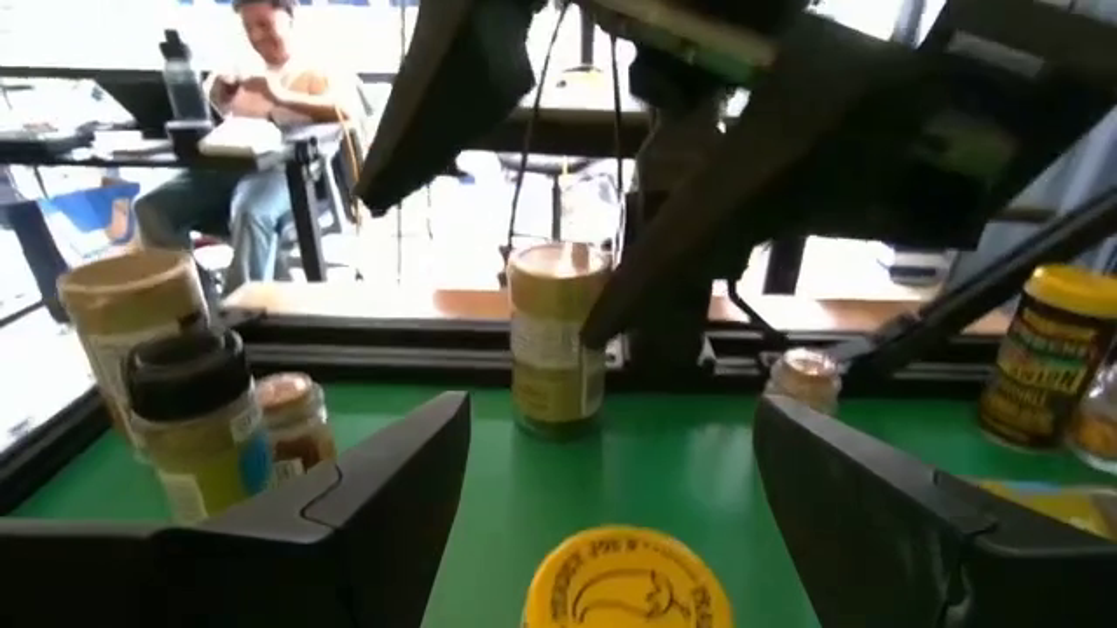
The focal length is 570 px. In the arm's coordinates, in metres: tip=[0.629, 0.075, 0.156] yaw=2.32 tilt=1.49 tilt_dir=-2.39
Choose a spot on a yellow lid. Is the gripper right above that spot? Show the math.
Yellow lid: pixel (622, 578)
Going straight down, the gripper lands at: (606, 608)
Gap right in the image ≈ 0.005 m
Gap up in the image ≈ 0.008 m
Image right, in the arm's axes = (cos(yaw), sin(yaw)) = (cos(2.32), sin(2.32)) = (-0.681, 0.732)
Image up, in the arm's axes = (-sin(yaw), cos(yaw)) = (-0.732, -0.681)
Move = gap right × image right + gap up × image up = 0.005 × (-0.681, 0.732) + 0.008 × (-0.732, -0.681) = (-0.009, -0.002) m
Target = tip + move = (0.629, 0.075) + (-0.009, -0.002) = (0.620, 0.073) m
Length of the move = √((-0.009)² + (-0.002)²) = 0.009 m
Lined up (within 0.02 m)? 0.009 < 0.02, so yes
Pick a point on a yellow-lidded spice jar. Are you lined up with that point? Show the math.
Yellow-lidded spice jar: pixel (561, 269)
Going straight down, the gripper lands at: (606, 608)
Gap right in the image ≈ -0.013 m
Gap up in the image ≈ 0.198 m
Image right, in the arm's axes = (cos(yaw), sin(yaw)) = (cos(2.32), sin(2.32)) = (-0.681, 0.732)
Image up, in the arm's axes = (-sin(yaw), cos(yaw)) = (-0.732, -0.681)
Move = gap right × image right + gap up × image up = -0.013 × (-0.681, 0.732) + 0.198 × (-0.732, -0.681) = (-0.136, -0.144) m
Target = tip + move = (0.629, 0.075) + (-0.136, -0.144) = (0.493, -0.069) m
Length of the move = √((-0.136)² + (-0.144)²) = 0.198 m
Lined up (within 0.02 m)? 0.198 ≥ 0.02, so no
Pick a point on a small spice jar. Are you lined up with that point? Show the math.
Small spice jar: pixel (805, 377)
Going straight down, the gripper lands at: (606, 608)
Gap right in the image ≈ 0.125 m
Gap up in the image ≈ 0.184 m
Image right, in the arm's axes = (cos(yaw), sin(yaw)) = (cos(2.32), sin(2.32)) = (-0.681, 0.732)
Image up, in the arm's axes = (-sin(yaw), cos(yaw)) = (-0.732, -0.681)
Move = gap right × image right + gap up × image up = 0.125 × (-0.681, 0.732) + 0.184 × (-0.732, -0.681) = (-0.220, -0.034) m
Target = tip + move = (0.629, 0.075) + (-0.220, -0.034) = (0.409, 0.041) m
Length of the move = √((-0.220)² + (-0.034)²) = 0.223 m
Lined up (within 0.02 m)? 0.223 ≥ 0.02, so no
